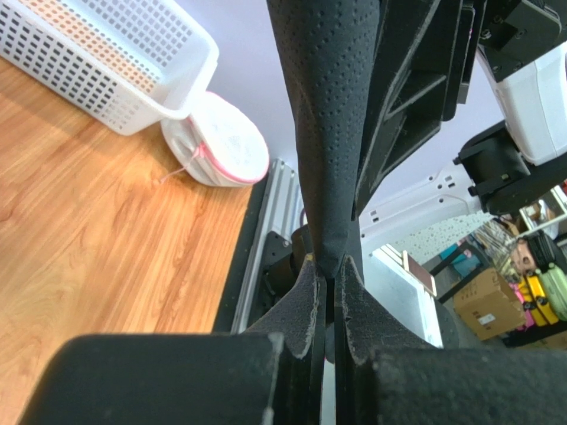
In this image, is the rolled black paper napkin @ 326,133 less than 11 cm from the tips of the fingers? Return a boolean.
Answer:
true
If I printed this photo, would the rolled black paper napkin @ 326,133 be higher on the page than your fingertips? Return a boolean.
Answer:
true
